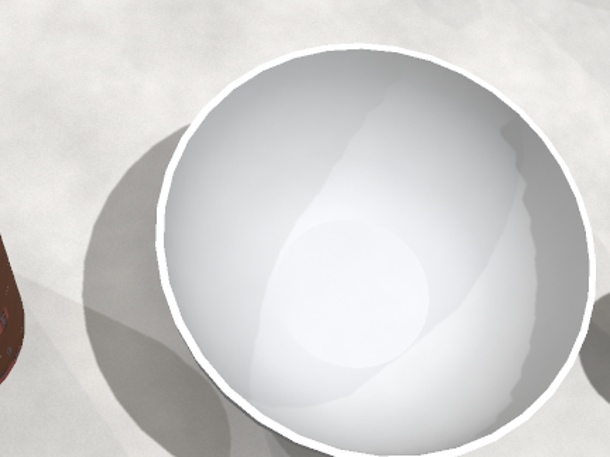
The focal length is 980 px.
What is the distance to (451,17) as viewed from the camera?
53.6 cm

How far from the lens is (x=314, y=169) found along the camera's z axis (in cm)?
46.9

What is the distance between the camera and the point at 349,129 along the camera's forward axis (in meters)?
0.465

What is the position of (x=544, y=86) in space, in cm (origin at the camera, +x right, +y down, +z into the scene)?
(13.1, -7.8, 52.9)

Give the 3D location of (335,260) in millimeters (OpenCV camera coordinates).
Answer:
(14, 15, 465)

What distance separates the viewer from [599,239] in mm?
498

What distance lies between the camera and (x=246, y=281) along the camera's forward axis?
0.450 m

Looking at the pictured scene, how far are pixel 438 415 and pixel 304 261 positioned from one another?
9.7 centimetres

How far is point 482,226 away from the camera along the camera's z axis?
464 mm

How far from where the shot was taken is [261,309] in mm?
448

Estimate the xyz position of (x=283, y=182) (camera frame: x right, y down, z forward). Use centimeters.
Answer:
(-1.0, -2.2, 46.4)

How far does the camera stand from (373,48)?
0.431 m

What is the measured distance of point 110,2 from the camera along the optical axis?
504 millimetres
